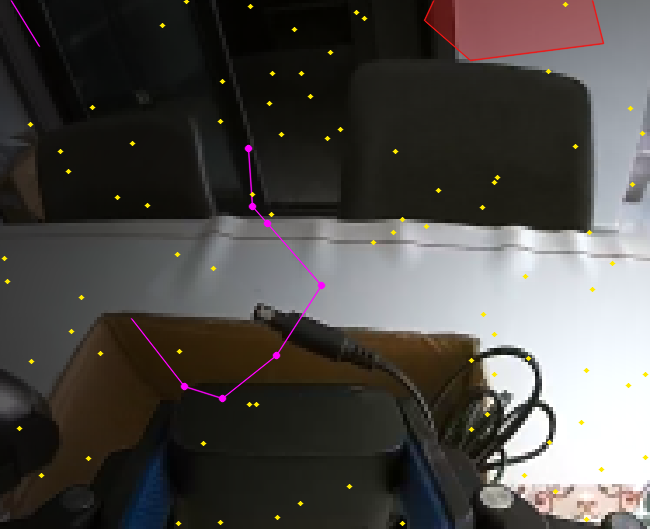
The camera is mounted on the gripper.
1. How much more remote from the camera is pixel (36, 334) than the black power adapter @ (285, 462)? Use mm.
Around 394mm
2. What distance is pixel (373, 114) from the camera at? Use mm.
Around 647mm
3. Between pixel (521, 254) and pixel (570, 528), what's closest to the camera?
Pixel (570, 528)
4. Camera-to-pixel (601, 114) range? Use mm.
Around 1154mm
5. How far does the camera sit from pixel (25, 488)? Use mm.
Around 189mm
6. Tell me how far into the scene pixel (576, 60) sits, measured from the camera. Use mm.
Around 1064mm
